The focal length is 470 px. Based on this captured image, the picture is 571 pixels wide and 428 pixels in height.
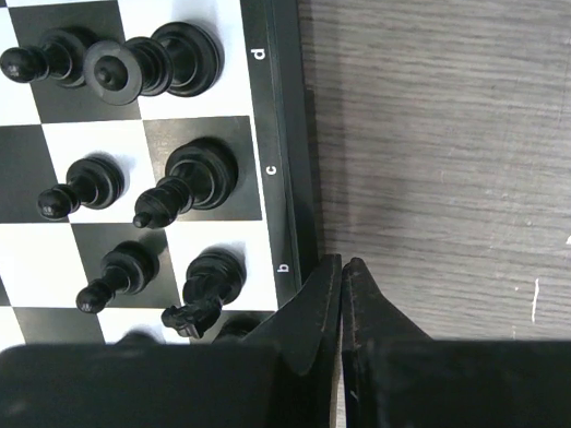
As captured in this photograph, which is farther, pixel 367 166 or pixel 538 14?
pixel 367 166

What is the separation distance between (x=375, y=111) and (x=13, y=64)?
0.320 ft

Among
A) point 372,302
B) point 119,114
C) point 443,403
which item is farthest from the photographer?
point 119,114

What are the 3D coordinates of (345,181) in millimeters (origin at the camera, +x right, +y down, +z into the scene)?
(20, -10, 151)

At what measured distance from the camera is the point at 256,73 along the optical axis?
135 mm

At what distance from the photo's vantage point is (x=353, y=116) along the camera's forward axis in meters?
0.143

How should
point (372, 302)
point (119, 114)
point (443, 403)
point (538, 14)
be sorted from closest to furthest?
point (443, 403)
point (372, 302)
point (538, 14)
point (119, 114)

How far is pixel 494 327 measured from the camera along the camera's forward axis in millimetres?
158

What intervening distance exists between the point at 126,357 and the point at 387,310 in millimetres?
69

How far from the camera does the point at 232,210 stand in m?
0.151

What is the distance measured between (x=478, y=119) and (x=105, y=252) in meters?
0.126

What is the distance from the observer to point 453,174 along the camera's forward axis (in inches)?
5.59

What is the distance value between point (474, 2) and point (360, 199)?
0.218ft

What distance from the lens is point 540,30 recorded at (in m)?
0.122

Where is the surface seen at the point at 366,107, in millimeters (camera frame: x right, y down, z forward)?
(25, -32, 141)

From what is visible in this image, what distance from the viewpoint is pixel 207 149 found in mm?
141

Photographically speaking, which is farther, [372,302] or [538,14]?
[538,14]

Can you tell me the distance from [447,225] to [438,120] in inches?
1.36

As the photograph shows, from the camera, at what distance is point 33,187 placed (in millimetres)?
160

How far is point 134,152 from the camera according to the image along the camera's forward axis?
14.9 cm

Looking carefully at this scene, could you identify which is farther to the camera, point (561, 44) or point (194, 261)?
point (194, 261)

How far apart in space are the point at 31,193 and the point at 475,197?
0.463 ft

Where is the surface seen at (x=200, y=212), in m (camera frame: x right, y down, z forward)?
(-0.026, -0.001, 0.153)
